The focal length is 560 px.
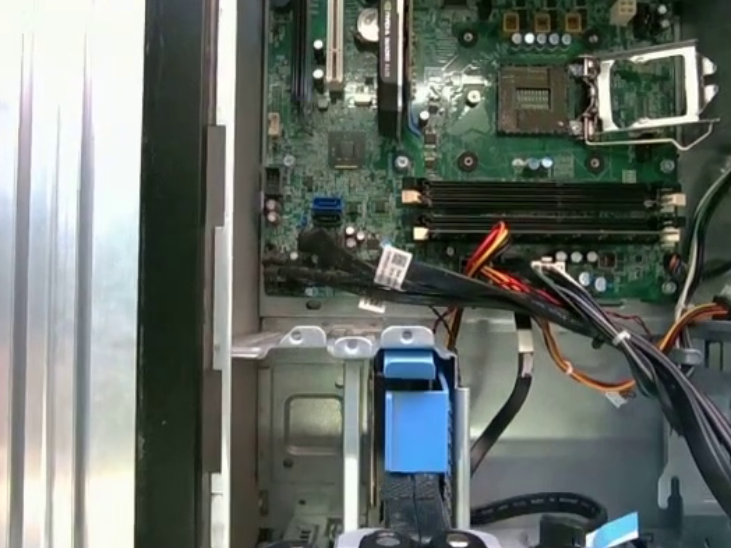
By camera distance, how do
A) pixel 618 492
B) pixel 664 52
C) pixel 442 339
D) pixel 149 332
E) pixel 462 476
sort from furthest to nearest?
1. pixel 618 492
2. pixel 664 52
3. pixel 442 339
4. pixel 462 476
5. pixel 149 332

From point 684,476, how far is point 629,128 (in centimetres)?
19.0

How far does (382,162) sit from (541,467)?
209 mm

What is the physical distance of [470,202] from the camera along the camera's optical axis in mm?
317

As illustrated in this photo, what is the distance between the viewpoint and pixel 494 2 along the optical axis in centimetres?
33.2

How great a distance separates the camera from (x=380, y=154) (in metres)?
0.327

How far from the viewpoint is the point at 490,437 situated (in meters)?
0.293

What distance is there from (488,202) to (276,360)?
0.156 metres

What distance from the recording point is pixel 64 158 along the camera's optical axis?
0.346 metres

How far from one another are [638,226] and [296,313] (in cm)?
20.5

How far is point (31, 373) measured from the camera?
0.341 meters

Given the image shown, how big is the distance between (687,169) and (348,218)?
0.688 ft

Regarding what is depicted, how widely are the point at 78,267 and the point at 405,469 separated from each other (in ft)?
0.854

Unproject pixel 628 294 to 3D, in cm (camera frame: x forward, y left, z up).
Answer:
(32.1, -15.5, -1.2)

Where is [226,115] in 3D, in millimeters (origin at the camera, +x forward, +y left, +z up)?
(175, 44, 50)

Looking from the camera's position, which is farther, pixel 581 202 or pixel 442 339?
pixel 581 202

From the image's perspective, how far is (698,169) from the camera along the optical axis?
1.092ft

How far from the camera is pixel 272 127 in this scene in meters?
0.326

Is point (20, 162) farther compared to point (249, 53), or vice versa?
point (20, 162)

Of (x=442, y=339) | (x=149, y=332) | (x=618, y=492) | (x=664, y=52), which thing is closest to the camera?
(x=149, y=332)

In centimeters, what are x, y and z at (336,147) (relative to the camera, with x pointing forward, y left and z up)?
(32.7, 1.7, 7.4)

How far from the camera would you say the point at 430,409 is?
0.180 metres
